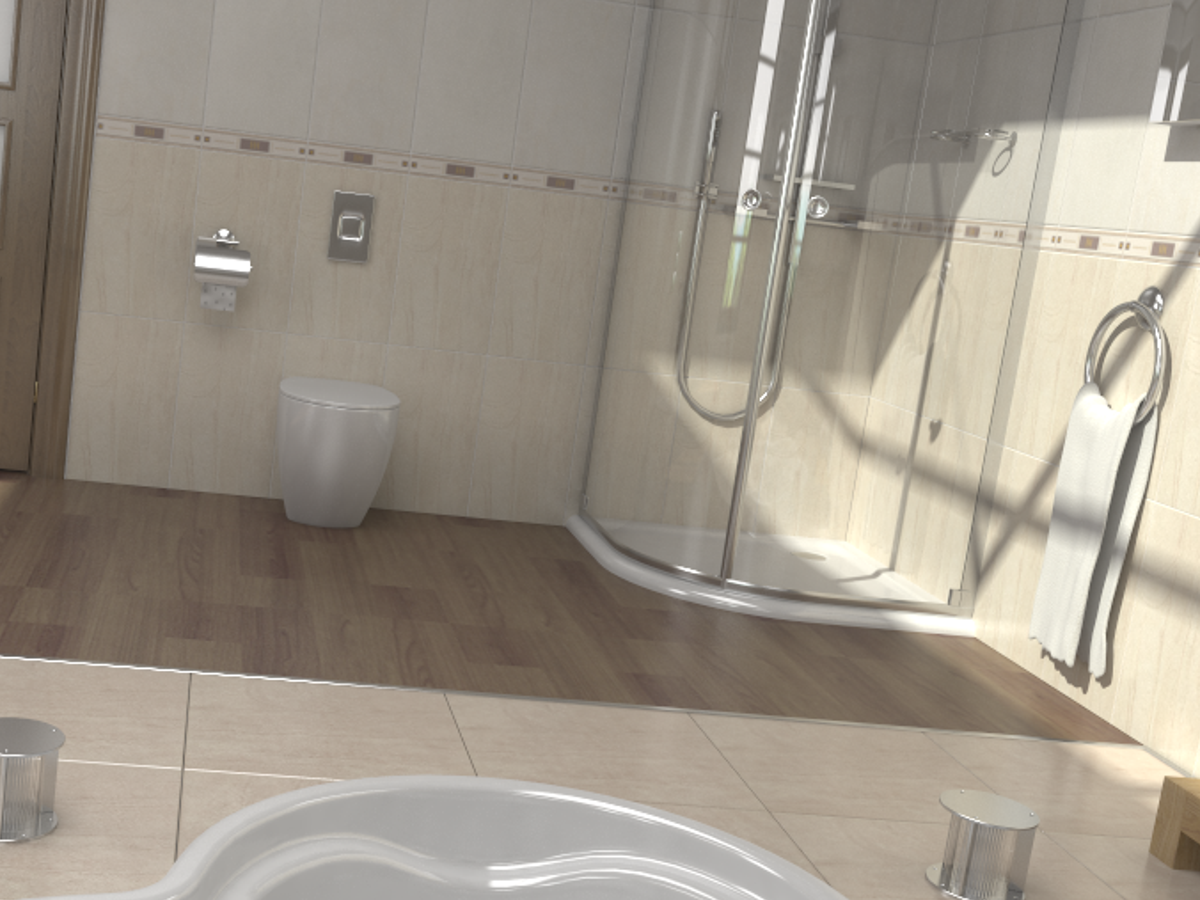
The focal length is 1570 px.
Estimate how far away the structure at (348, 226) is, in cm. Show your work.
Edge pixels: (355, 193), (347, 261)
Physical size ~ 20.1 cm
Apparent size = sqrt((355 - 347)**2 + (261 - 193)**2) = 68 px
Depth = focal length * physical size / apparent size = 1570 * 20.1 / 68 = 464.1 cm
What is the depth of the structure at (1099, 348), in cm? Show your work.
Edge pixels: (1156, 287), (1146, 413)
Physical size ~ 28.0 cm
Apparent size = sqrt((1156 - 1146)**2 + (413 - 287)**2) = 126 px
Depth = focal length * physical size / apparent size = 1570 * 28.0 / 126 = 348.9 cm
